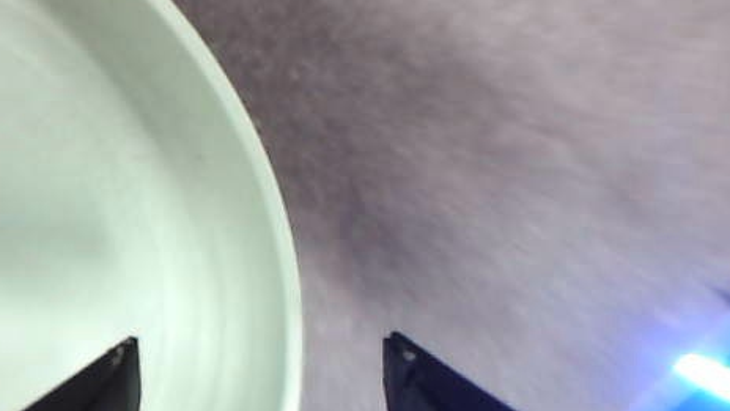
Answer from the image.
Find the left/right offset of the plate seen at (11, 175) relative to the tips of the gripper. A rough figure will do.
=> About 0.06 meters to the left.
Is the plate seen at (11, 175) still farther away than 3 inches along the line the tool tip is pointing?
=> No
